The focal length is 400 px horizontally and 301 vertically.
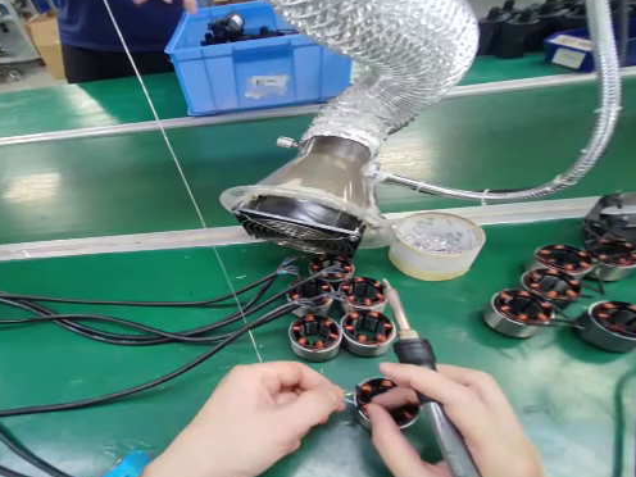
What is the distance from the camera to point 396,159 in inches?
104.47

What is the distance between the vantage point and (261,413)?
0.254 meters

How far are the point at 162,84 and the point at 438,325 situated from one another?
1.103 m

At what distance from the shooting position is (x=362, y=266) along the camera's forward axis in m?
0.486

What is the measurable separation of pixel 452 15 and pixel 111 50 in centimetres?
102.9

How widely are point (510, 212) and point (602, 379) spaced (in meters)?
0.231

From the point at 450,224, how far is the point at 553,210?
132 mm

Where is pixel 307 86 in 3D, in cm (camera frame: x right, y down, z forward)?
(-2.5, -39.3, 78.1)

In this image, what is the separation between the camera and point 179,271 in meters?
0.449

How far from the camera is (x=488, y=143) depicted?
68.80 inches

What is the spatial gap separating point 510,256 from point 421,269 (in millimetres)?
105

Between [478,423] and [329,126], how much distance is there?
0.339 m

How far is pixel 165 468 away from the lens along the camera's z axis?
0.740 ft

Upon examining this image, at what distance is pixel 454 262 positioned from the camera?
17.69 inches

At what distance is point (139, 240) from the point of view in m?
0.503

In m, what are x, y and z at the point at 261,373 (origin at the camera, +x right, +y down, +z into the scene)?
(-0.041, 0.124, 0.280)

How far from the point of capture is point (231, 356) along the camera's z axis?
1.225 ft

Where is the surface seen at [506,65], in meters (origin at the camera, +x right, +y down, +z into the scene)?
(0.379, -0.480, 0.929)
